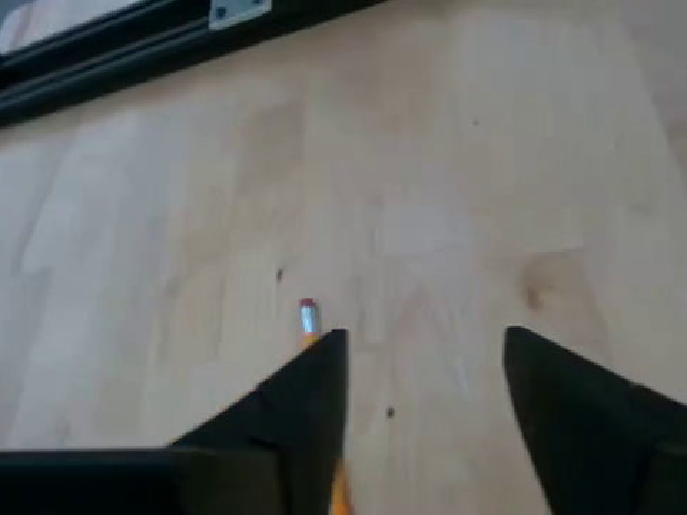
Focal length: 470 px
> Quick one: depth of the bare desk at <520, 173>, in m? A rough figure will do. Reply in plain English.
Roughly 0.21 metres from the viewpoint.
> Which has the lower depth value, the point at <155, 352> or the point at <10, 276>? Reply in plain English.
The closer one is the point at <155, 352>.
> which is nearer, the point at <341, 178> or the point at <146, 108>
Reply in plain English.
Pretty sure it's the point at <341, 178>.
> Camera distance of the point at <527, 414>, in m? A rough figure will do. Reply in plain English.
It's 0.09 metres away.
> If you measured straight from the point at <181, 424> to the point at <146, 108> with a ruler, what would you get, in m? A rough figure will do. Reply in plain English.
It's about 0.23 metres.
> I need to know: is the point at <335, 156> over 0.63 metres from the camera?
No
